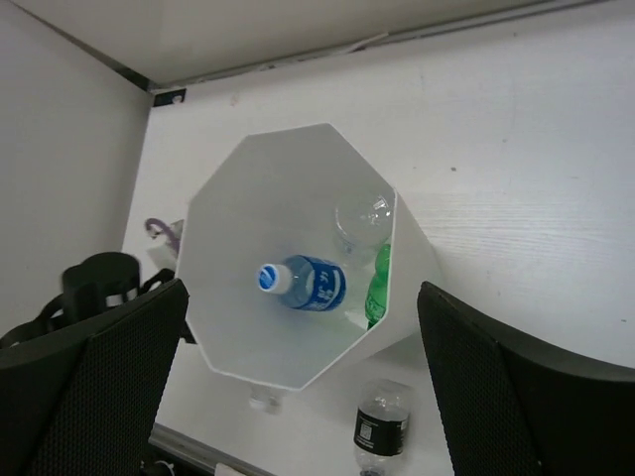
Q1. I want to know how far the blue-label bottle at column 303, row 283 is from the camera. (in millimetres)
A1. About 428 mm.

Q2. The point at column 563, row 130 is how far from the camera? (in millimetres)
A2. 481 mm or so.

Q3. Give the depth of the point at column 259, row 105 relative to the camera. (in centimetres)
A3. Close to 74.4 cm.

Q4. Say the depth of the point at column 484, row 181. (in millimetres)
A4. Roughly 517 mm from the viewpoint.

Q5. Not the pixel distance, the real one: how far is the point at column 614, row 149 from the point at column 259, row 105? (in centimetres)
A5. ~56.8 cm

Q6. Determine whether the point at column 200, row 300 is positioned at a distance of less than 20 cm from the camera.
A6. No.

